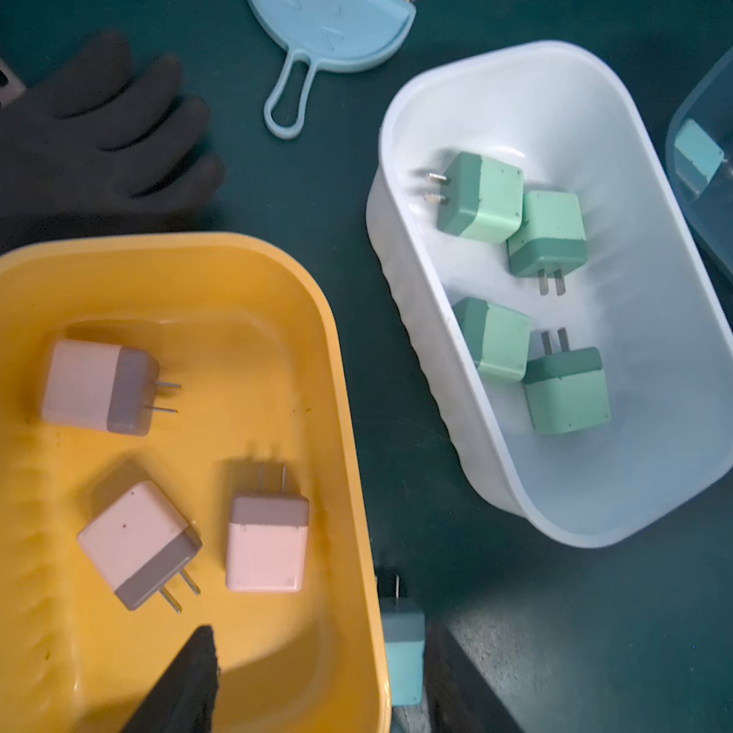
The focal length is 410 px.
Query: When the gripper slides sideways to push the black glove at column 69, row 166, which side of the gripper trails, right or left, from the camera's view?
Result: Right.
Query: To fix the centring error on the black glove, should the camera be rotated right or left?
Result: Left.
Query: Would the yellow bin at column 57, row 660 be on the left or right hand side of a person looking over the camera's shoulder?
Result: Left.
